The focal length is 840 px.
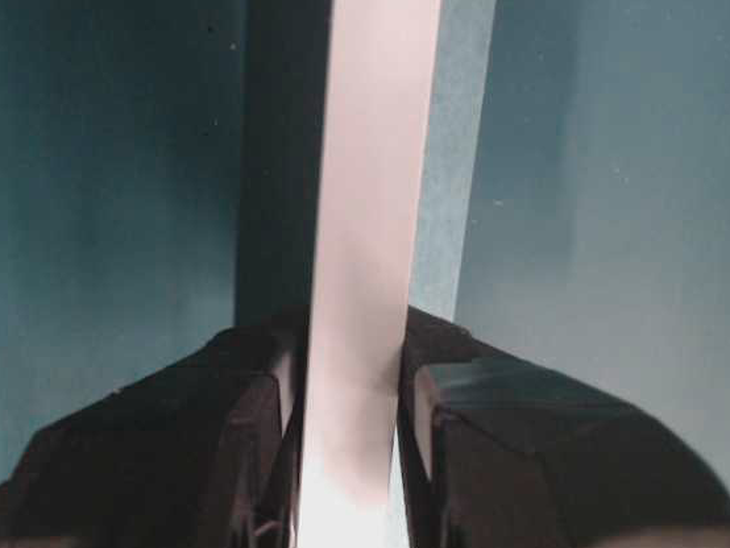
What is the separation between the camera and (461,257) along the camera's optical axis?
0.181 m

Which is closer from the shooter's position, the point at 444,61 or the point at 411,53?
the point at 411,53

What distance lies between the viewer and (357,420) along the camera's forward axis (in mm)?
136

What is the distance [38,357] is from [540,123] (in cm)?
11.8

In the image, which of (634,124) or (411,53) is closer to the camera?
(411,53)

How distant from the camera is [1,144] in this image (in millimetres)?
170

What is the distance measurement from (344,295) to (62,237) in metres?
0.076

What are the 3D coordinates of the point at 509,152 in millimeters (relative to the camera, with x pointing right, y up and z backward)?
(30, 25, -174)

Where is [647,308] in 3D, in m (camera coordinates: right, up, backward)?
(0.062, -0.008, -0.183)

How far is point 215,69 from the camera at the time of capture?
16.8 cm

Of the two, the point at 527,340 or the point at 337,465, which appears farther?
the point at 527,340

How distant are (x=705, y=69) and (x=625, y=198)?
0.030 metres

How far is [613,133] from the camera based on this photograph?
0.173m

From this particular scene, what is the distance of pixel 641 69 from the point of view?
6.70 inches

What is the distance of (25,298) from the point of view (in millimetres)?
178

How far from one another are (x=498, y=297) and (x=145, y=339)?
77 mm

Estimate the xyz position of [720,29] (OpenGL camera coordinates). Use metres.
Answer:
(0.071, 0.049, -0.168)

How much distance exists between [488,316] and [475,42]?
0.190 feet

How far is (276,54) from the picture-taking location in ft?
0.542

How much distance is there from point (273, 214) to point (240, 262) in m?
0.013

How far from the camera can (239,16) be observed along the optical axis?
0.546ft
